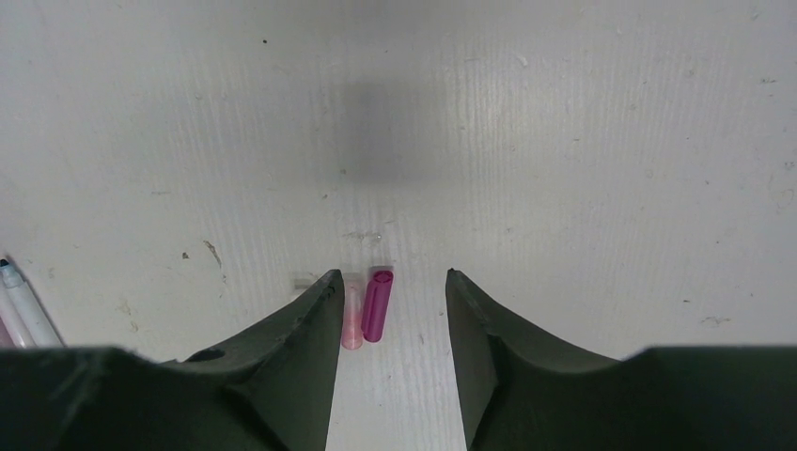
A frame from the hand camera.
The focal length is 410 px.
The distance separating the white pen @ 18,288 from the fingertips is 228 mm.
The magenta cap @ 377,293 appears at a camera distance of 225 mm.
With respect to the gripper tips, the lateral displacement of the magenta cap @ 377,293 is 11 mm left.
